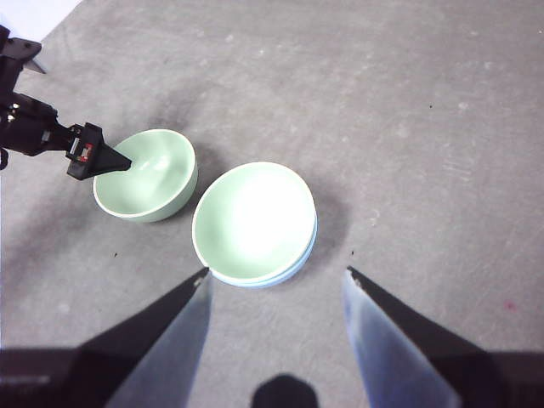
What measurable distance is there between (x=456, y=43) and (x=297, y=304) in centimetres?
44.5

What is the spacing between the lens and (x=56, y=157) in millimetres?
611

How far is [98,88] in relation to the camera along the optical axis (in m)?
0.682

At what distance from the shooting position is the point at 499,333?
0.363 m

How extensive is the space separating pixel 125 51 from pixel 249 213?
18.71 inches

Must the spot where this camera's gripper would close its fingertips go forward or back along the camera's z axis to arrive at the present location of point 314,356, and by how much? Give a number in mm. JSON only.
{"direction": "forward", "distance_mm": 253}

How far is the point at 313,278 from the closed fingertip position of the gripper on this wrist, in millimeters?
301

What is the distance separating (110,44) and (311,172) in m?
0.517

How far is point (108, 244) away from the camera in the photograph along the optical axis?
1.664 ft

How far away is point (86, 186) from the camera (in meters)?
0.568

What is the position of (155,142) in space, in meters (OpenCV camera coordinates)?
(-0.171, -0.083, 0.530)

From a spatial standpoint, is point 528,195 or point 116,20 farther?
point 116,20

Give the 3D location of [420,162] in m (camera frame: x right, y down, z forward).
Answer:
(0.173, -0.049, 0.471)

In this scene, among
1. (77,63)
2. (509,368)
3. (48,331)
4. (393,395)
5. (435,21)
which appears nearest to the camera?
(509,368)

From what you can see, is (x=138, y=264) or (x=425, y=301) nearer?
(x=425, y=301)

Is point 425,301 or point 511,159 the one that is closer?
point 425,301

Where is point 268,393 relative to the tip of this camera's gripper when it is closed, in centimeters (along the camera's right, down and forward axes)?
(-0.9, 13.0, 17.9)

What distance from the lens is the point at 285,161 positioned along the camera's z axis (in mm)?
517

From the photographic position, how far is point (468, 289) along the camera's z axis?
0.388 m

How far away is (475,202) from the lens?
1.417 feet

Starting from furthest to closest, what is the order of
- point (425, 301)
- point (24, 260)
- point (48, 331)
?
point (24, 260)
point (48, 331)
point (425, 301)

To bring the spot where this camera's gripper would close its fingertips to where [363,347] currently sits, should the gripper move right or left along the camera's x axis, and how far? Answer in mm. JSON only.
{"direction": "right", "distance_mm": 24}

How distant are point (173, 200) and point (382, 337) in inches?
15.81

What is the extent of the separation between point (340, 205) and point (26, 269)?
0.421m

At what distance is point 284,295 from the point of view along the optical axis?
42.4 cm

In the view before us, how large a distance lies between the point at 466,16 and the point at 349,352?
0.528 m

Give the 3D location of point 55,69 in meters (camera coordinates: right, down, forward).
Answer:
(-0.429, -0.257, 0.740)
